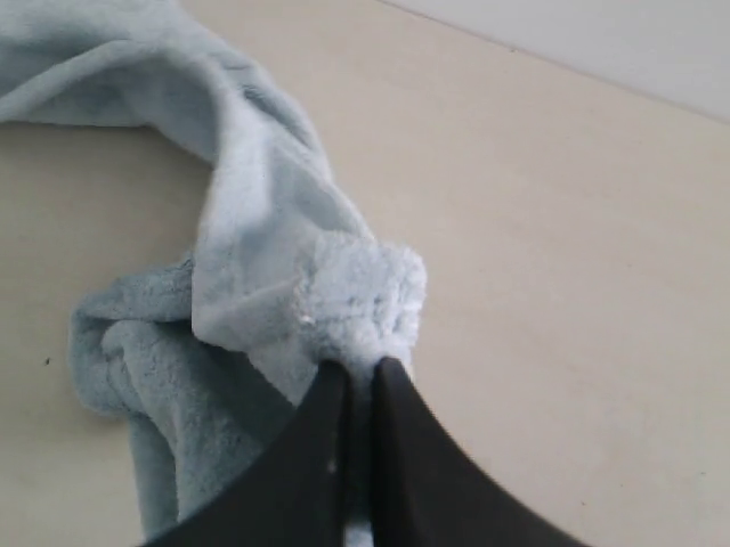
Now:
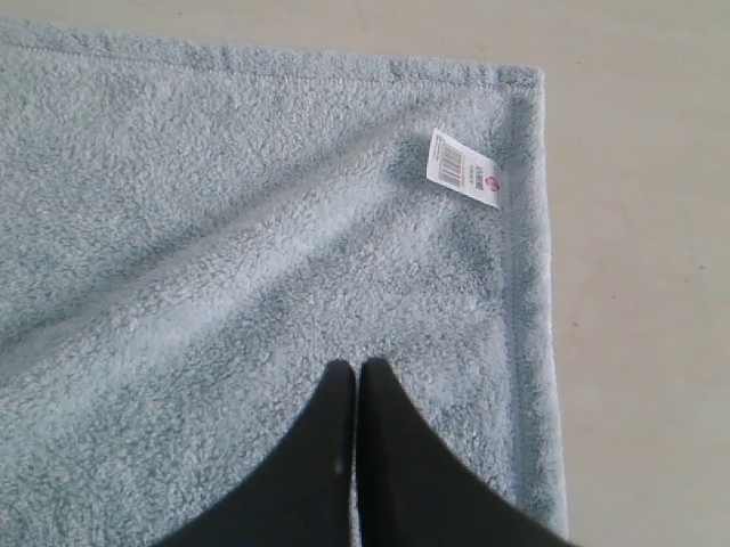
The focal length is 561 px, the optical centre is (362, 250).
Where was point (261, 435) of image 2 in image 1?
out of view
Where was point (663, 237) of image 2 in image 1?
[683, 446]
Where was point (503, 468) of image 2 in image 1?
out of view
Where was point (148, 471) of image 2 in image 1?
out of view
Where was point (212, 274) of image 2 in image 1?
hidden
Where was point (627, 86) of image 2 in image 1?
[677, 298]
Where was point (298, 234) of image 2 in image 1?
hidden
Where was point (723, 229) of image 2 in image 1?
out of view
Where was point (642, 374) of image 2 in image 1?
out of view
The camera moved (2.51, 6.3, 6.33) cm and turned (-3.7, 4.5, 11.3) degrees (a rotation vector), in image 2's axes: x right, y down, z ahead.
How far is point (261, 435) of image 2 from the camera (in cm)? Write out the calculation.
In image 1: out of view, so can't triangulate
Estimated depth ≈ 22.1 cm
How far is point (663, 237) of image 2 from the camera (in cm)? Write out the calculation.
In image 1: (683, 446)
Lens distortion: small
Without the rotation = (683, 446) rotated by (3.7, -4.5, -11.3) degrees = (649, 341)
Disparity in y = 341 − 237 = 104 px
Pixels from centre = 341 − 250 = 91 px
Depth = (focal length × move down − pixels from centre × move ahead) ÷ disparity = (561 × 6.3 − 91 × 6.33) ÷ 104 = (3534.3 − 576.03) ÷ 104 = 2958.27 ÷ 104 = 28.4 cm
